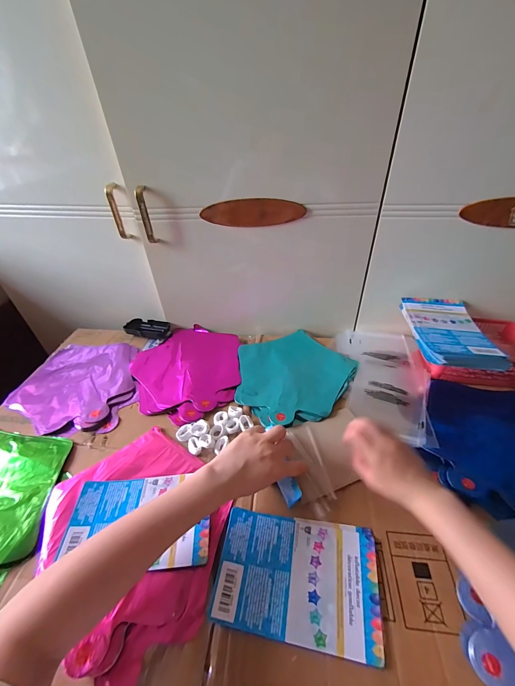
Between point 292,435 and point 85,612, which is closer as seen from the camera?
point 85,612

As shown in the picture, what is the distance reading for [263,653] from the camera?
0.30 meters

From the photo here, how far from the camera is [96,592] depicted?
0.26 m

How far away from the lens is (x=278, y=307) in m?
0.72

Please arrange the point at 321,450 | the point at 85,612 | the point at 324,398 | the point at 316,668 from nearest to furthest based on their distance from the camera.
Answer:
the point at 85,612 → the point at 316,668 → the point at 321,450 → the point at 324,398

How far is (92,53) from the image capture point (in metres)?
0.44

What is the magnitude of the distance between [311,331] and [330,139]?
43.7 centimetres

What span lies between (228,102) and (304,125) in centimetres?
17.1

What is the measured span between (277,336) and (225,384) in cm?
20.8

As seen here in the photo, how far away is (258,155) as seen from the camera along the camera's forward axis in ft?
2.12

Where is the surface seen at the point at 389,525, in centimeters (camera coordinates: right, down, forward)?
(17.2, 23.8, 38.1)

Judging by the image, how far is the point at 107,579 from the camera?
27.2 centimetres

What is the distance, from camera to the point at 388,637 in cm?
30.9

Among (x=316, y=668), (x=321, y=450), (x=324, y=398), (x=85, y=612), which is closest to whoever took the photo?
(x=85, y=612)

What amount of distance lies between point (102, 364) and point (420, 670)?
66.8cm

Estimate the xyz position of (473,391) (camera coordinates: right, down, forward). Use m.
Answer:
(0.415, 0.094, 0.561)

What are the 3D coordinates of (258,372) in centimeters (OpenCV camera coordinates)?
(0.3, 6.1, 59.9)

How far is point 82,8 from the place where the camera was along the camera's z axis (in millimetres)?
411

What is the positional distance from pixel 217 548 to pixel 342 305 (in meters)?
0.56

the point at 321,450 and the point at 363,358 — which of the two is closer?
the point at 321,450

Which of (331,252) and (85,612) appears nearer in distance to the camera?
(85,612)

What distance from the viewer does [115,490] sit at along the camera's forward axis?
425mm

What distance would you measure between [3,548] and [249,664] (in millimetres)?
334
